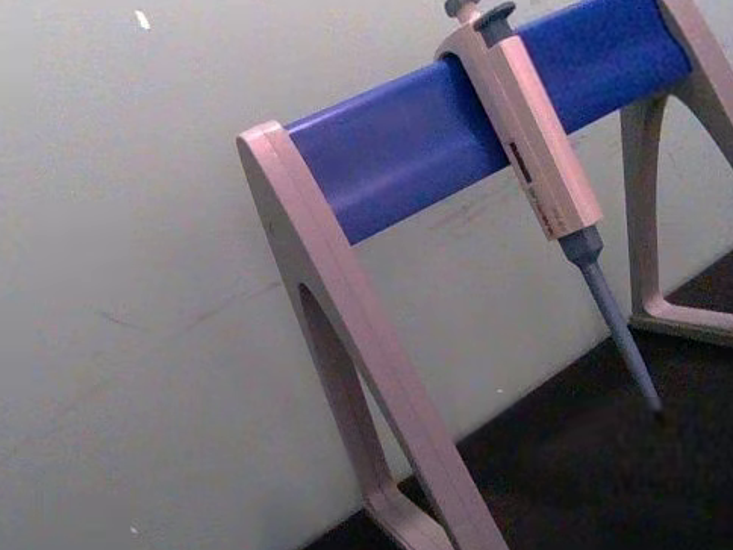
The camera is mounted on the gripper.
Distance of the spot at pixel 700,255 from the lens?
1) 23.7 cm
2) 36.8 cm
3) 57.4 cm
3
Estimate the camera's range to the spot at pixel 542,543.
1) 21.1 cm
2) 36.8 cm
2
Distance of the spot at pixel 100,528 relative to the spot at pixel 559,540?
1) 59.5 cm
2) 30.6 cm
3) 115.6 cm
2
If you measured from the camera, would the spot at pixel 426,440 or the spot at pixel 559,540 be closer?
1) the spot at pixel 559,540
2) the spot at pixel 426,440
2
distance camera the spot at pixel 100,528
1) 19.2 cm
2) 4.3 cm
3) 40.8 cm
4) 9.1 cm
3
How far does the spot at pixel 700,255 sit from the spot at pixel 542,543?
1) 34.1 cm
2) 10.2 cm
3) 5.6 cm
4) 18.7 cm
1
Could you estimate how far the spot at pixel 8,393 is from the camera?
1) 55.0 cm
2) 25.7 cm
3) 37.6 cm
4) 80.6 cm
3
